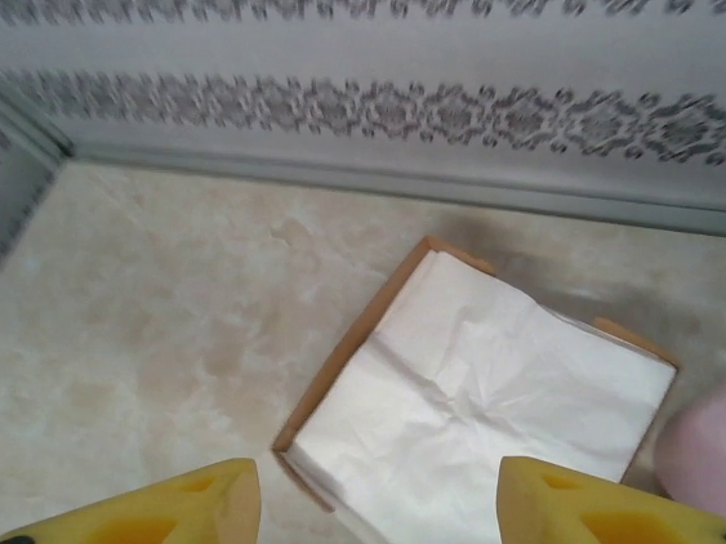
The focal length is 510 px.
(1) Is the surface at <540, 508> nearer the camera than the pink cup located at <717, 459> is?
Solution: yes
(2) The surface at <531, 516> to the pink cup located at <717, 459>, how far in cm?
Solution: 22.9 centimetres
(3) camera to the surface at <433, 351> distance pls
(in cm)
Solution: 38.4 centimetres
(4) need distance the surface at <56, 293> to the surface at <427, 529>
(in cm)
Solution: 48.6 centimetres
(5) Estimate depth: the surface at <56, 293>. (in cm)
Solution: 57.8 centimetres
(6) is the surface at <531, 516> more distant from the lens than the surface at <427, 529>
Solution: no
